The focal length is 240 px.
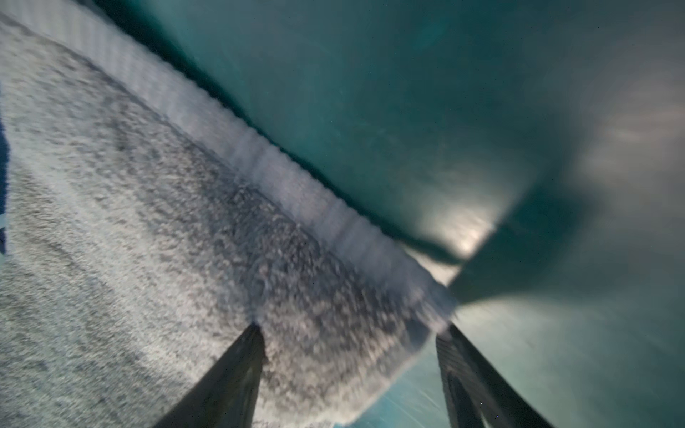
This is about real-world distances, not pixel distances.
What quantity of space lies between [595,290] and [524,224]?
0.085 feet

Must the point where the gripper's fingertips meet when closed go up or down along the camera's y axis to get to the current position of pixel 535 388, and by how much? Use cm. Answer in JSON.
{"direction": "down", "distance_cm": 1.9}

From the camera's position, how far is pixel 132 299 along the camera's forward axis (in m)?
0.119

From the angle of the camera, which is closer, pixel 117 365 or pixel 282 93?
pixel 282 93

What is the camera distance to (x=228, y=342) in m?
0.099

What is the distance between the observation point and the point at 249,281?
0.296ft

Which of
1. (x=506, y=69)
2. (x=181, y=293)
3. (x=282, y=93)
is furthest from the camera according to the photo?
(x=181, y=293)

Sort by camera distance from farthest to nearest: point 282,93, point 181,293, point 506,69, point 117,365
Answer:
1. point 117,365
2. point 181,293
3. point 282,93
4. point 506,69

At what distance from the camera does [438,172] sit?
0.219 feet

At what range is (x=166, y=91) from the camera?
82mm

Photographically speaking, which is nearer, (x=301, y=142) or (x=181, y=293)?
(x=301, y=142)

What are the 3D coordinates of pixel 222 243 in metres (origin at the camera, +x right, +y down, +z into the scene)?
(-0.046, 0.015, 0.092)

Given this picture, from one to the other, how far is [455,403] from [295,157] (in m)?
0.092

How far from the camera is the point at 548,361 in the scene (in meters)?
0.085

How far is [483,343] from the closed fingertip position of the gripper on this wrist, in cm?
5.7

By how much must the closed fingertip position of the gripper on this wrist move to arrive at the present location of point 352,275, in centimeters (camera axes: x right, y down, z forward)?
(0.4, -2.7, -1.2)

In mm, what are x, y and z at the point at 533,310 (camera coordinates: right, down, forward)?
(61, 32, 76)

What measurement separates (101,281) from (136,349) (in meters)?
0.039

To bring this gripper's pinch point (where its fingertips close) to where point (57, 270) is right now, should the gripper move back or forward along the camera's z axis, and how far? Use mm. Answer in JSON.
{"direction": "forward", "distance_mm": 35}

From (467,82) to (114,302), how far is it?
0.180 meters

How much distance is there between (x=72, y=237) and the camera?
4.69 inches

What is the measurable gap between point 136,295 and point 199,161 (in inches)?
3.14

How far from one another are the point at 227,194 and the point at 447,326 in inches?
3.47

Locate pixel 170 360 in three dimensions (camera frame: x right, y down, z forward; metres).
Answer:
(-0.088, 0.076, 0.123)

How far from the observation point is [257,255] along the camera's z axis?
0.089 m

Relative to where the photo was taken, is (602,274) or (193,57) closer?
(602,274)

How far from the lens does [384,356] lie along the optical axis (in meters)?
0.081
